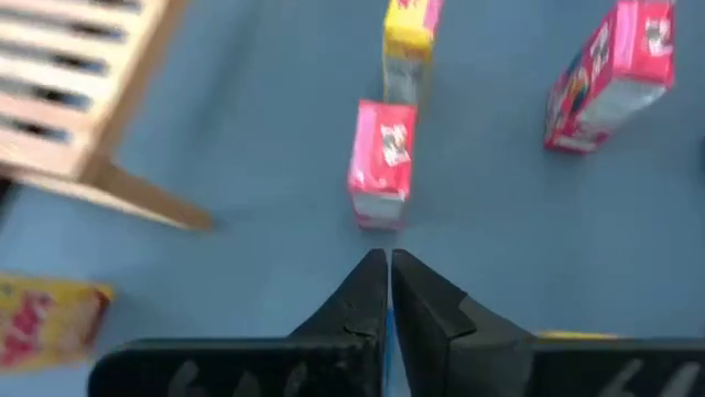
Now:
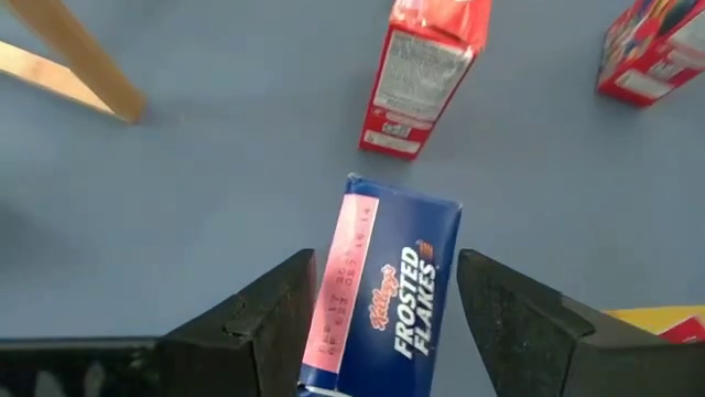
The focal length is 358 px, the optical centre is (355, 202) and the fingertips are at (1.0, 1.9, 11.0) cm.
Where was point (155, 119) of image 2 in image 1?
[218, 227]
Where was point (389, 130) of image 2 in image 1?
[375, 221]
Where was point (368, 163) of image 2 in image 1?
[367, 234]
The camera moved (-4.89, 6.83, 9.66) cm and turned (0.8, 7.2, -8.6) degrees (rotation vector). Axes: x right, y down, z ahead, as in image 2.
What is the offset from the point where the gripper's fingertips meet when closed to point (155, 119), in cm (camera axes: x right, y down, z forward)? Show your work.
Match in image 1: (218, 227)
Lens distortion: small
With the camera's turn undone = (218, 227) rotated by (-0.8, -7.2, 8.6) degrees = (161, 208)
Parallax in y = 208 - 119 = 89 px
Pixels from centre = 208 - 202 = 6 px
Depth = (focal length · move down - pixels from centre · move ahead) / parallax = (358 · 6.83 - 6 · 9.66) / 89 = (2445.14 - 57.96) / 89 = 2387.18 / 89 = 26.8 cm
Right of the camera ≈ -15.1 cm
Down from the camera ≈ -6.3 cm
From the fingertips = (right, down, depth) - fingertips = (-15.1, -6.3, 26.8) - (1.0, 1.9, 11.0) = (-16.1, -8.2, 15.8) cm
Between the fingers? no
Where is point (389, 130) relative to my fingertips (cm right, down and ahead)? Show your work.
Match in image 1: (375, 221)
Lens distortion: small
With the camera's turn undone = (375, 221) rotated by (-0.8, -7.2, 8.6) degrees = (327, 225)
Parallax in y = 225 - 130 = 95 px
Pixels from centre = 225 - 202 = 23 px
Depth = (focal length · move down - pixels from centre · move ahead) / parallax = (358 · 6.83 - 23 · 9.66) / 95 = (2445.14 - 222.18) / 95 = 2222.96 / 95 = 23.4 cm
Right of the camera = (x - centre x) · depth / focal length = (389 - 355) · 23.4 / 358 = 2.2 cm
Down from the camera = (y - centre y) · depth / focal length = (130 - 202) · 23.4 / 358 = -4.7 cm
From the fingertips = (right, down, depth) - fingertips = (2.2, -4.7, 23.4) - (1.0, 1.9, 11.0) = (1.2, -6.6, 12.4) cm
Between the fingers? no
